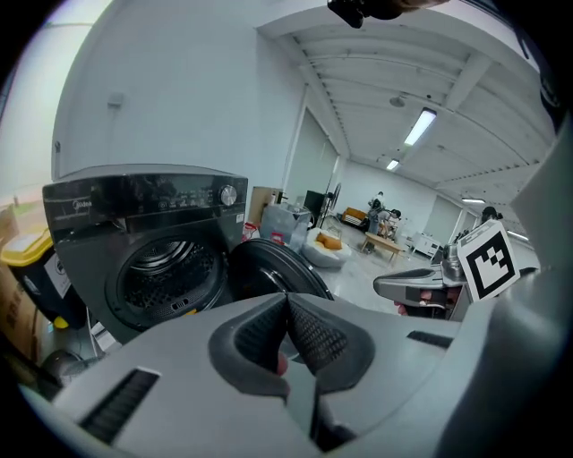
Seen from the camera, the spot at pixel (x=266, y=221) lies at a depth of 1866 mm.
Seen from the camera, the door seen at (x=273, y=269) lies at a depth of 358 mm.
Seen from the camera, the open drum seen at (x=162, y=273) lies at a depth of 441 mm.
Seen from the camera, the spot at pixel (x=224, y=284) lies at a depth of 596 mm.
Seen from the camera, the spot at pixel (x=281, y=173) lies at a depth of 2002 mm.
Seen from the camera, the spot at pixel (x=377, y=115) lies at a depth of 1981 mm.
